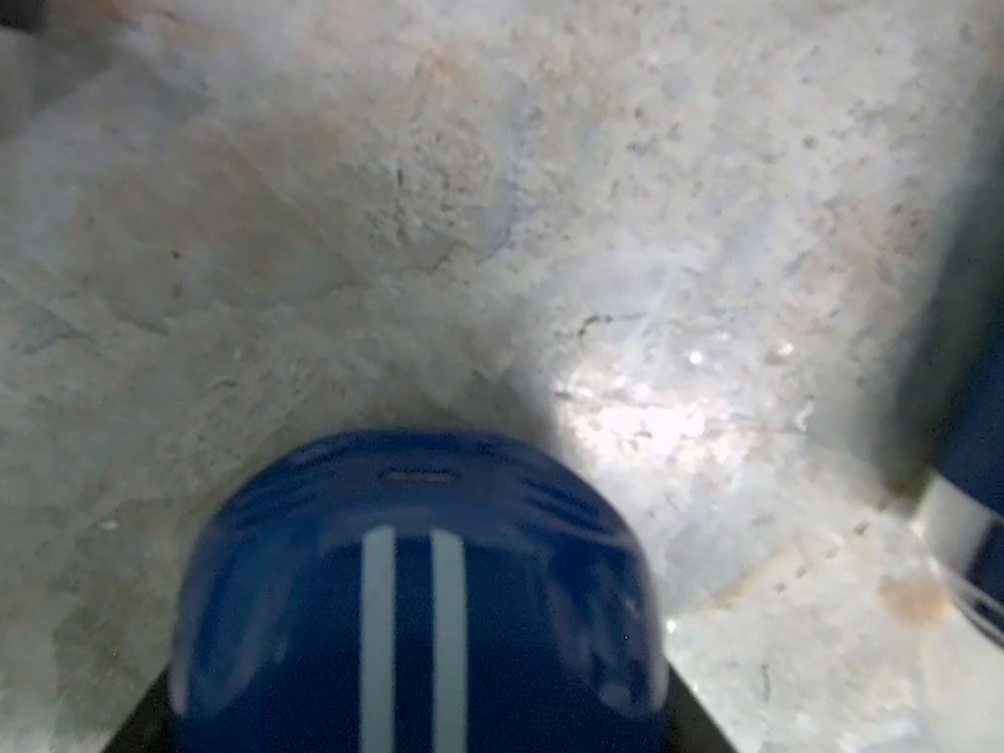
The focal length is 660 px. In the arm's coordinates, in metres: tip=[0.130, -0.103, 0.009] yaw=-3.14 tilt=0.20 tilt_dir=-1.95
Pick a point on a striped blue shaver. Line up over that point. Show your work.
Striped blue shaver: pixel (417, 597)
Going straight down, the gripper lands at: (412, 651)
Error right in the picture ~ -0.002 m
Error up in the picture ~ 0.033 m
Picture right, in the arm's axes = (cos(yaw), sin(yaw)) = (cos(-3.14), sin(-3.14)) = (-1.000, -0.002)
Picture up, in the arm's axes = (-sin(yaw), cos(yaw)) = (0.002, -1.000)
Move = error right * picture right + error up * picture up = -0.002 * (-1.000, -0.002) + 0.033 * (0.002, -1.000) = (0.002, -0.033) m
Goal = tip + move = (0.130, -0.103) + (0.002, -0.033) = (0.132, -0.136) m
Length of the move = sqrt(0.002**2 + (-0.033)**2) = 0.033 m
Lined up before the move (within 0.02 m)? 0.033 >= 0.02, so no
